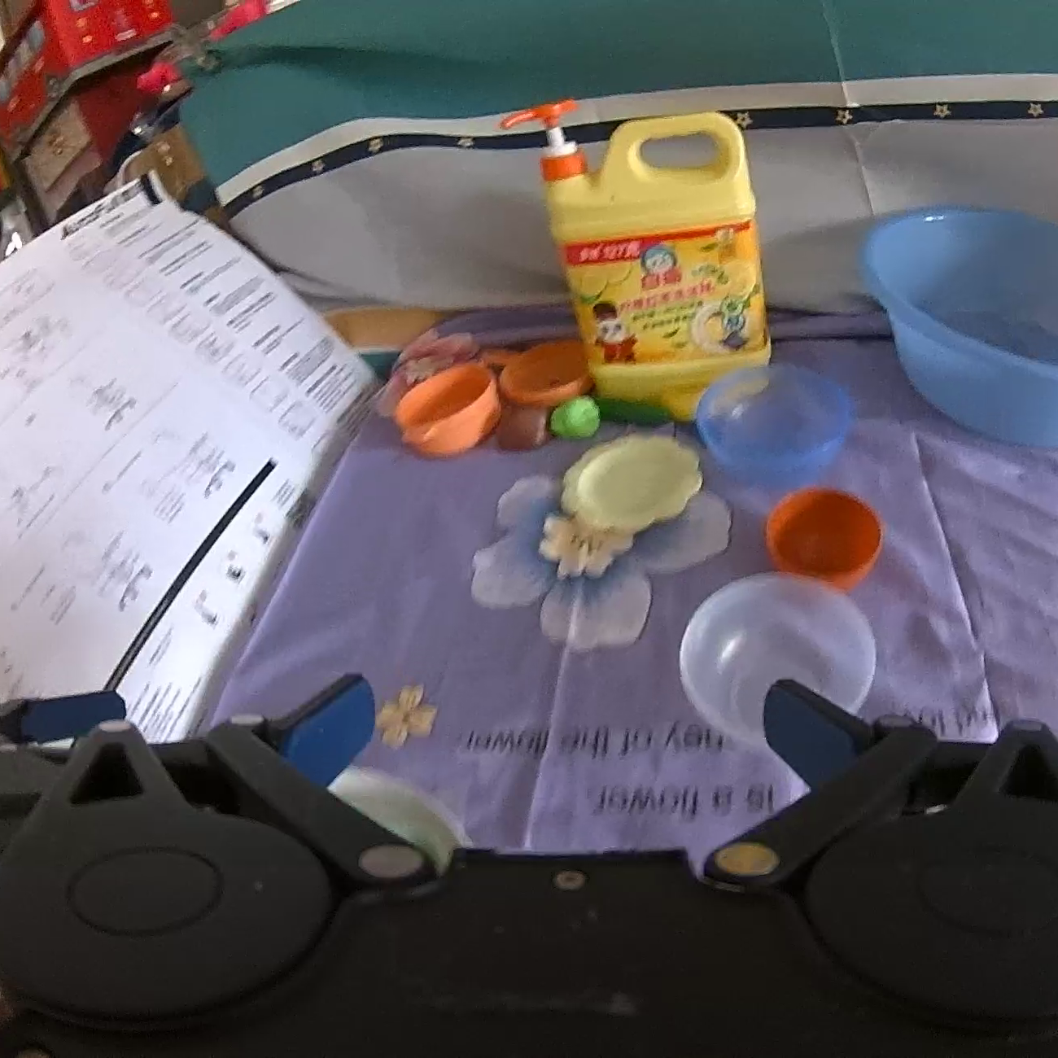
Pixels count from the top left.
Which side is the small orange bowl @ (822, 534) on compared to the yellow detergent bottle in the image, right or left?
right
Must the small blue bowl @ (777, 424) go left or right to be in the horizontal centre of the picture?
left
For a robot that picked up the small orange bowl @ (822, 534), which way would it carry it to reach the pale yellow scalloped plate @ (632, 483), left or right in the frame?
left
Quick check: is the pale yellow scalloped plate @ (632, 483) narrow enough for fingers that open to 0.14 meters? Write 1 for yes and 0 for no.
1
